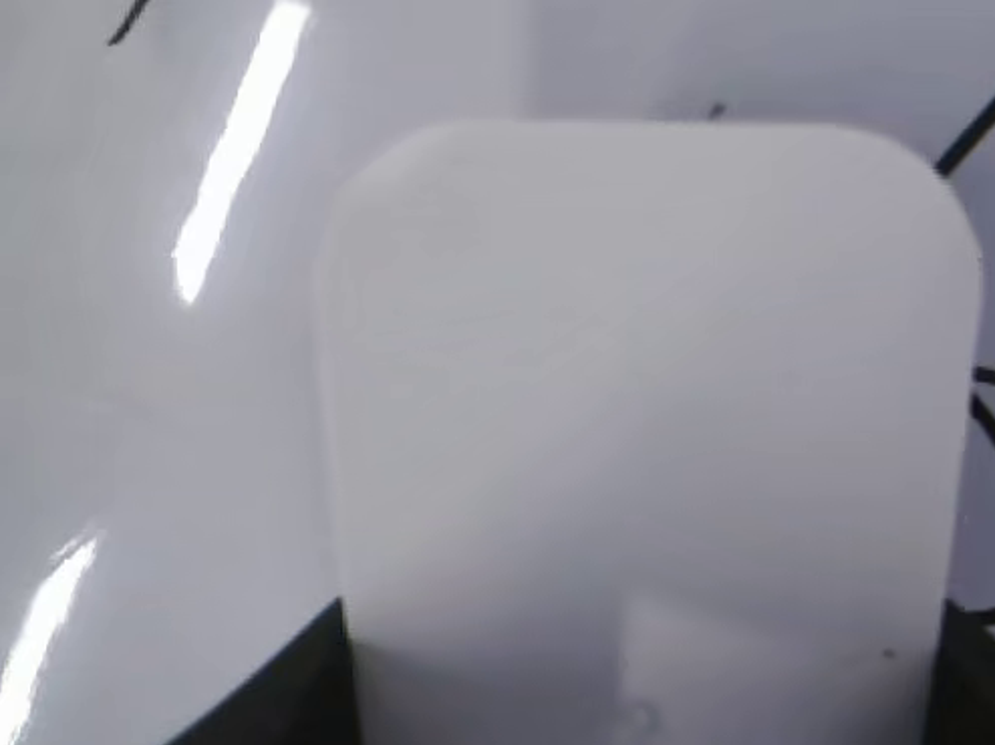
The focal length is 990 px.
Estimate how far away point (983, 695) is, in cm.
9.1
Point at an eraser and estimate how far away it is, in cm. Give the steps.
Location: (643, 403)
Opposite edges: (337, 543), (951, 543)
Size in pixels = 951 - 337 = 614 px
True size ≈ 6.1 cm
Depth = focal length · true size / size in pixels = 990 · 6.1 / 614 = 9.8 cm
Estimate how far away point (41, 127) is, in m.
0.156
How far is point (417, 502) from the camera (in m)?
0.097
